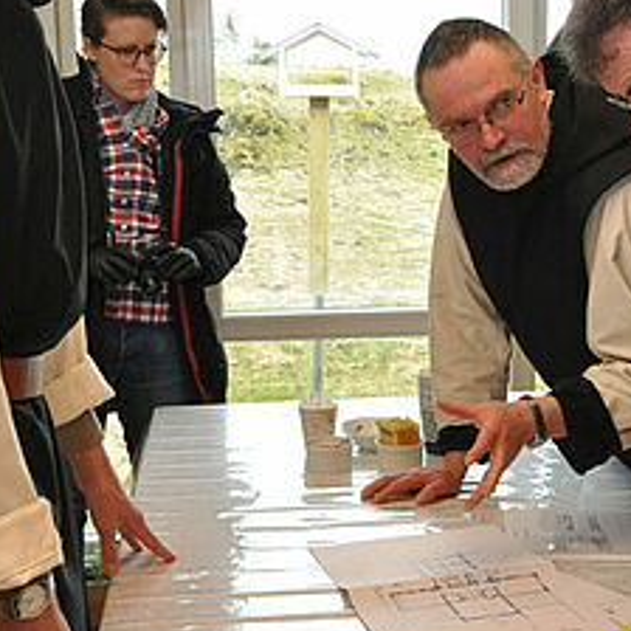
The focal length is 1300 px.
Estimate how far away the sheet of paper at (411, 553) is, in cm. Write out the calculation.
Edges: (320, 569), (525, 542)
Actual span ~ 25.8 cm
Span in the image = sqrt((525 - 320)**2 + (569 - 542)**2) = 207 px
Distance from the camera = focal length * actual span / span in the image = 1300 * 25.8 / 207 = 162.0 cm
